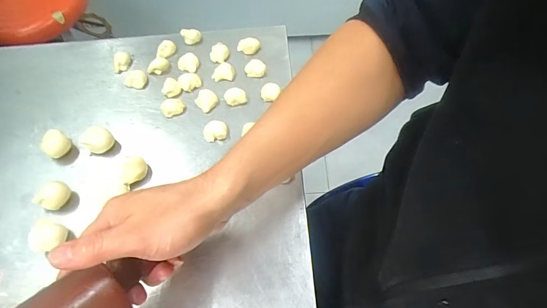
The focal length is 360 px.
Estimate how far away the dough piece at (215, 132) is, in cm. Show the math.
Edge pixels: (202, 131), (228, 131)
True size ≈ 3.2 cm
Size in pixels = 228 − 202 = 26 px
Depth = focal length × true size / size in pixels = 360 × 3.2 / 26 = 44.3 cm
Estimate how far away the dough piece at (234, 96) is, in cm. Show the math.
Edge pixels: (223, 96), (247, 96)
True size ≈ 3.2 cm
Size in pixels = 247 − 223 = 24 px
Depth = focal length × true size / size in pixels = 360 × 3.2 / 24 = 48.0 cm
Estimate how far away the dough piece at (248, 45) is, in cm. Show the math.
Edge pixels: (236, 47), (260, 47)
True size ≈ 3.5 cm
Size in pixels = 260 − 236 = 24 px
Depth = focal length × true size / size in pixels = 360 × 3.5 / 24 = 52.5 cm
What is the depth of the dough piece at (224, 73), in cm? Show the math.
Edge pixels: (211, 75), (235, 75)
True size ≈ 3.3 cm
Size in pixels = 235 − 211 = 24 px
Depth = focal length × true size / size in pixels = 360 × 3.3 / 24 = 49.5 cm
